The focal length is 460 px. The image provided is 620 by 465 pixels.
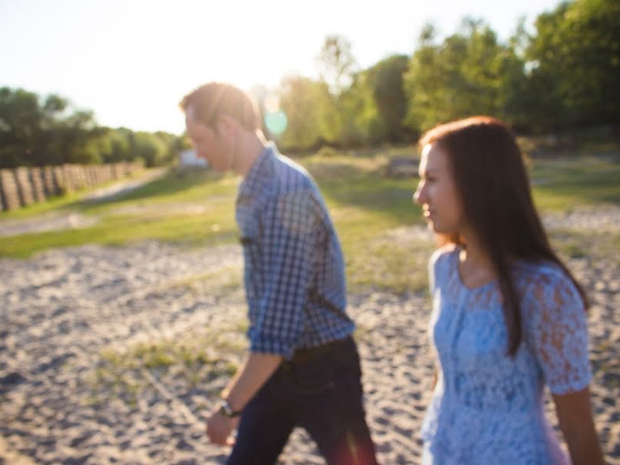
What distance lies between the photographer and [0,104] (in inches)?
2506

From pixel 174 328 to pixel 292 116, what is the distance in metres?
52.8

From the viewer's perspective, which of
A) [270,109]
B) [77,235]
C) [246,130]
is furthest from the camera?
[270,109]

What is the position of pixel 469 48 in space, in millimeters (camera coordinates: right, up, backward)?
(14885, 17204, -43119)

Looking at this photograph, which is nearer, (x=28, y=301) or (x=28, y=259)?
(x=28, y=301)

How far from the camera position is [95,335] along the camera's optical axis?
282 inches

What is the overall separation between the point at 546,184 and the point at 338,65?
37.5m

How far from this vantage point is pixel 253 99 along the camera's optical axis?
219 centimetres

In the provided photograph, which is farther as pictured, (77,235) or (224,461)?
(77,235)

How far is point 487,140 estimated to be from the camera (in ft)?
5.78

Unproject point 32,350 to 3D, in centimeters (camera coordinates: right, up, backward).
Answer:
(-402, -172, -669)

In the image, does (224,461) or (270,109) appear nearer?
(224,461)

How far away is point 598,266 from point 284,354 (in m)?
8.33

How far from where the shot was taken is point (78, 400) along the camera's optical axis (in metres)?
5.18

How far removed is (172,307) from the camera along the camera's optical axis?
8.26 m

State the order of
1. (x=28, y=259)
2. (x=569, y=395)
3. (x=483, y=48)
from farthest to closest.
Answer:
1. (x=483, y=48)
2. (x=28, y=259)
3. (x=569, y=395)

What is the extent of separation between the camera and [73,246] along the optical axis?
15.5 m

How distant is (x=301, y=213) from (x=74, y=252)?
47.3ft

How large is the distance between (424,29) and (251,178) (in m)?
48.5

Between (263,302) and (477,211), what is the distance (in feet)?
3.01

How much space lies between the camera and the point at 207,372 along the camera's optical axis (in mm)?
5580

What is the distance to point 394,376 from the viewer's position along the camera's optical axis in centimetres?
510

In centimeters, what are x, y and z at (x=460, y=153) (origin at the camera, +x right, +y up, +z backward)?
(58, 30, -178)
